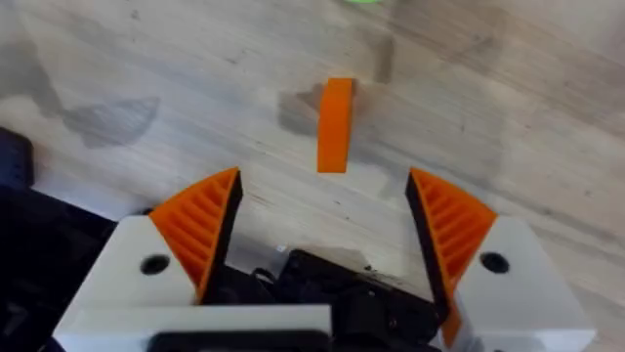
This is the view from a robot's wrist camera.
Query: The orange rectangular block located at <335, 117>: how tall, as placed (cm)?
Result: 8.7
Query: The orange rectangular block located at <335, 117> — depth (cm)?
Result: 24.9
